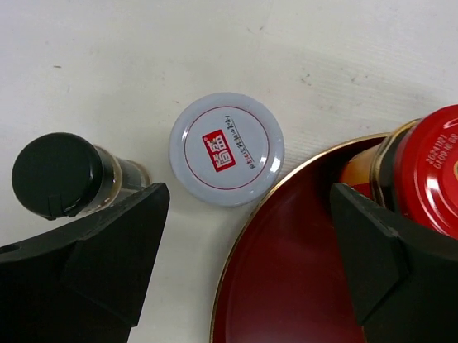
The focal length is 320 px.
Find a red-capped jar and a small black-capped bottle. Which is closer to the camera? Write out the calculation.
Red-capped jar: pixel (450, 170), depth ≈ 13.0 cm
Small black-capped bottle: pixel (64, 175), depth ≈ 15.1 cm
Comparison: 13.0 < 15.1
Closer: red-capped jar
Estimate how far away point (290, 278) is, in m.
0.249
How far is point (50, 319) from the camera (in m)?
0.069
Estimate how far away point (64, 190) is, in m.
0.150
